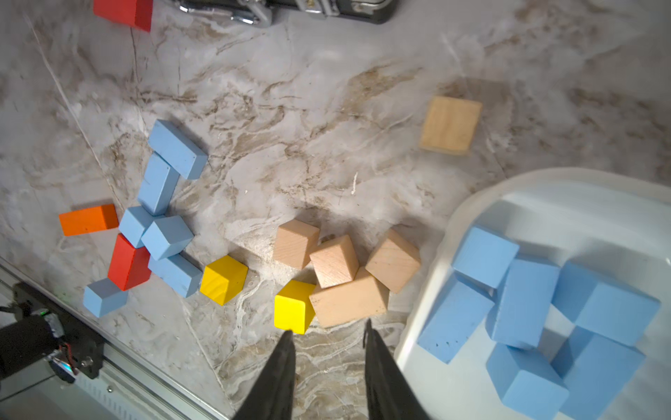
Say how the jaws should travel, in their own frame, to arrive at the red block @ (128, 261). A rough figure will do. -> In gripper coordinates, the offset from the fingertips to the red block @ (128, 261) is 23 cm left, 8 cm down and 14 cm forward.
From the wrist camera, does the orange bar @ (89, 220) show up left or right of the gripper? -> To center on the orange bar @ (89, 220), the arm must translate left.
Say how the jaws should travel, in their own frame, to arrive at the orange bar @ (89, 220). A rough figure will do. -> Measured from the fingertips in the gripper's own frame, the orange bar @ (89, 220) lies 30 cm left, 6 cm down and 19 cm forward.
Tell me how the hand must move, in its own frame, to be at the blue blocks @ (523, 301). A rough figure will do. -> The TCP reaches the blue blocks @ (523, 301) after a tool-frame translation of 13 cm right, 4 cm down and 6 cm forward.
